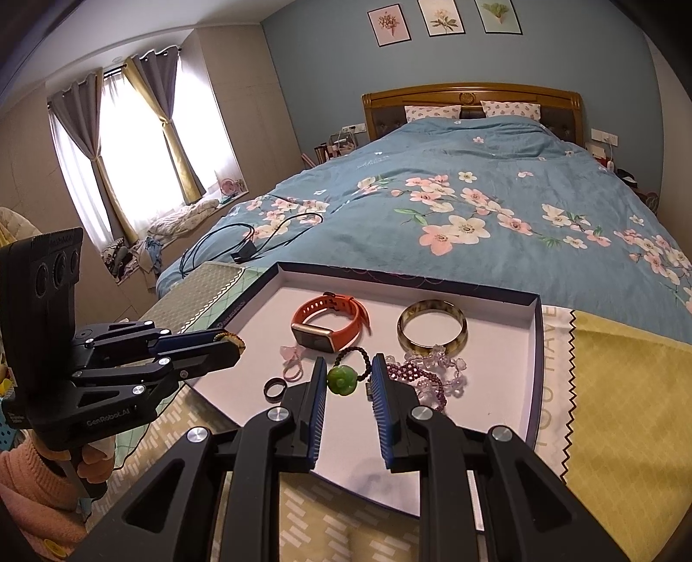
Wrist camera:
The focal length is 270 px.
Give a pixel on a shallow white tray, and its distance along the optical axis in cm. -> 498,415, 15.4 cm
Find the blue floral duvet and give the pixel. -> 476,217
